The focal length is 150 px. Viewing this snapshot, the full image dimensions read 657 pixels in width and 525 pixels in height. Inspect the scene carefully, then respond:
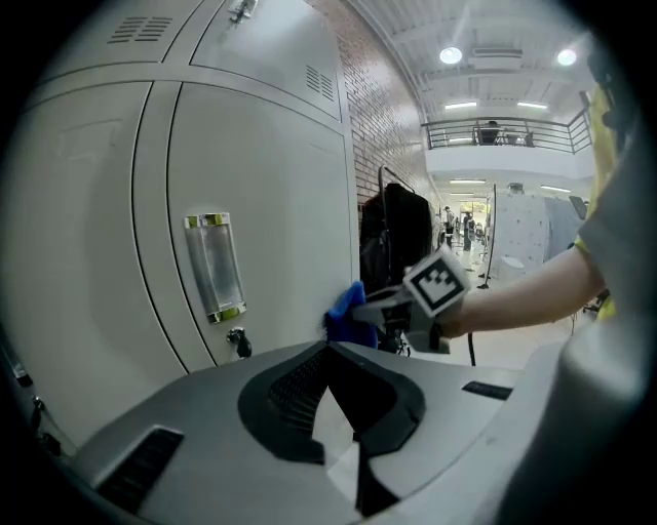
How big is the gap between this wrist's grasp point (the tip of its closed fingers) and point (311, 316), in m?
0.134

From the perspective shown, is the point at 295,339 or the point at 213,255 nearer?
the point at 213,255

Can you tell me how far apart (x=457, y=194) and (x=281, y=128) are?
20.729 feet

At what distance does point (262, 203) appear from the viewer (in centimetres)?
15.8

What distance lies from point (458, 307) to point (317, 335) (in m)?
0.223

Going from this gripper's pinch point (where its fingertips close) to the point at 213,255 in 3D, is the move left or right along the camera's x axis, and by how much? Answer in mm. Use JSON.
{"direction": "left", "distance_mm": 117}

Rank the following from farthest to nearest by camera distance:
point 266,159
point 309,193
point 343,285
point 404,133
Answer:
point 404,133
point 343,285
point 309,193
point 266,159

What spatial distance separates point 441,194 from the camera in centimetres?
446.0

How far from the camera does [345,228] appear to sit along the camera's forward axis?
0.910 feet

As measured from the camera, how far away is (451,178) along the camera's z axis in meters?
3.894

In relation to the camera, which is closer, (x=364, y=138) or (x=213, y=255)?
(x=213, y=255)

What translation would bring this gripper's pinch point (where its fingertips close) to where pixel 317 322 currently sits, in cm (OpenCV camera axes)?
(-2.7, 4.7, 13.6)

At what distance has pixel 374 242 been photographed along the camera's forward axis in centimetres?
82.1

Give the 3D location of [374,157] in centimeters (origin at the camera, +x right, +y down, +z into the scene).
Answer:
(40.2, -93.9, 120.2)

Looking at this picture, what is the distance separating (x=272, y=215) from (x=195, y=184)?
8.7 cm

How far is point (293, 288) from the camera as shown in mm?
203

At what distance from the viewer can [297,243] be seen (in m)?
0.201

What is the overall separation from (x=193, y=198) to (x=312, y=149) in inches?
6.82

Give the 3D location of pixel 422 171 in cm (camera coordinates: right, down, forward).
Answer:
(220.5, -214.6, 303.5)

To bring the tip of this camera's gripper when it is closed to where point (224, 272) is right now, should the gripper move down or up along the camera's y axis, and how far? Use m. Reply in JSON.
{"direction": "up", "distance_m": 0.043}

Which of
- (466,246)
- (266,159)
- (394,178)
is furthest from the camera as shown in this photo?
(466,246)

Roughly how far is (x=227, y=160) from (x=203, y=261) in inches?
4.04

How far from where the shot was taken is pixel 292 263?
0.198m

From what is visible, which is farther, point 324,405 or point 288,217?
point 324,405

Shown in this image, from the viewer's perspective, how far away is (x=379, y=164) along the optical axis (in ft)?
4.222

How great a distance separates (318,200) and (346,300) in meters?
0.170

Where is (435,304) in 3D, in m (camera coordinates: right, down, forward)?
(0.137, 0.054, 0.172)
